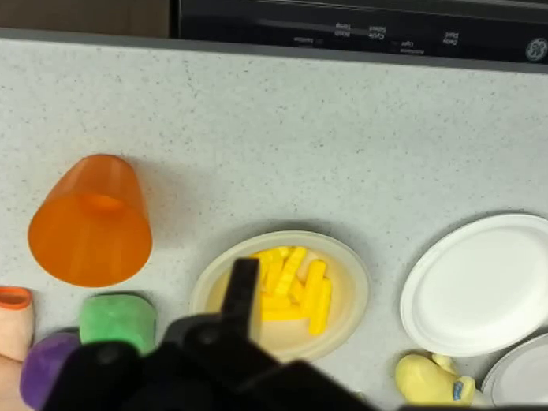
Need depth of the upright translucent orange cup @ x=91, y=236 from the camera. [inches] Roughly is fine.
17 in
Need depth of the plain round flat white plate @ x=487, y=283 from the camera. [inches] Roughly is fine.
22 in
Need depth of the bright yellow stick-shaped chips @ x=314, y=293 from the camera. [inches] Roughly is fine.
21 in
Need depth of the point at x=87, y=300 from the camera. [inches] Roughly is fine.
20 in
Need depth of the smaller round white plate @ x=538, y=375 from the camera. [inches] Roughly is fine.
26 in
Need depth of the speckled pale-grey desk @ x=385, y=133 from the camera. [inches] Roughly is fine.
18 in
